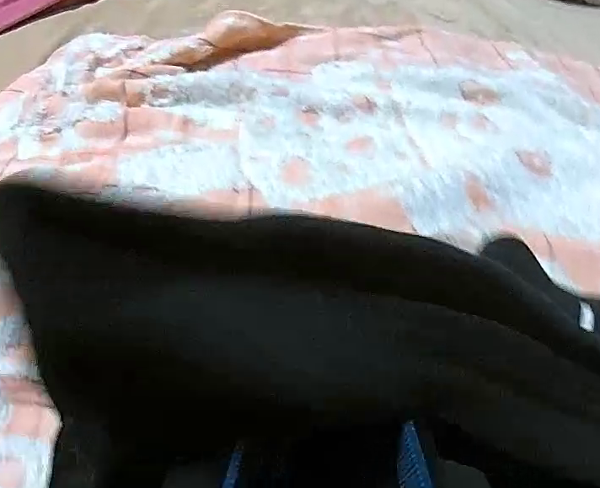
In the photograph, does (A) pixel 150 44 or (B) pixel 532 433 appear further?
(A) pixel 150 44

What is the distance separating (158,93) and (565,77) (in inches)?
13.66

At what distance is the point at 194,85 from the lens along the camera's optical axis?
32.5 cm

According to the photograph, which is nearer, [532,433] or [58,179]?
[532,433]

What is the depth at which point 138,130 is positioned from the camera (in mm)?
295

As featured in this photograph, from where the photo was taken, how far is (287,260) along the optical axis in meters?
0.142

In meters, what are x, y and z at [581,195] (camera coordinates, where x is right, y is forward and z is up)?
(0.163, 0.272, 0.032)

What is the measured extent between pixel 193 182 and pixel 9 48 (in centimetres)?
37.3

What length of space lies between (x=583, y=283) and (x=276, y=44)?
0.307 metres

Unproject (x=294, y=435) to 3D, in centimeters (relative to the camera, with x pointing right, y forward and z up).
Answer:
(-0.1, 11.3, -4.3)

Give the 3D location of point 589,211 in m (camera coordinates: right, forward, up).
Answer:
(0.164, 0.263, 0.022)

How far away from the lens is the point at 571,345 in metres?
0.144

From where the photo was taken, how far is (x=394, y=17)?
19.59 inches

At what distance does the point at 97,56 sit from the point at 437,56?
273 mm

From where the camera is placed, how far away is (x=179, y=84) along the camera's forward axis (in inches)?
12.80

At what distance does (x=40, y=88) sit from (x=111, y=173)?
0.479ft

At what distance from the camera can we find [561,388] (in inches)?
5.39

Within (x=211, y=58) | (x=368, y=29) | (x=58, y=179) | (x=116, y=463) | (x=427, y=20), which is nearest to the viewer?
(x=116, y=463)

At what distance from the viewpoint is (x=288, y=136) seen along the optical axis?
29.4cm

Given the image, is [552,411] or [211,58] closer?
[552,411]

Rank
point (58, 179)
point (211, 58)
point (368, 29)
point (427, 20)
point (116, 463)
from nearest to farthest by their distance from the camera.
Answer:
point (116, 463) < point (58, 179) < point (211, 58) < point (368, 29) < point (427, 20)

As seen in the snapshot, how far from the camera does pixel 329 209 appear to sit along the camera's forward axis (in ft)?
0.752

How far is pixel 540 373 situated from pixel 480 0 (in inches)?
23.59
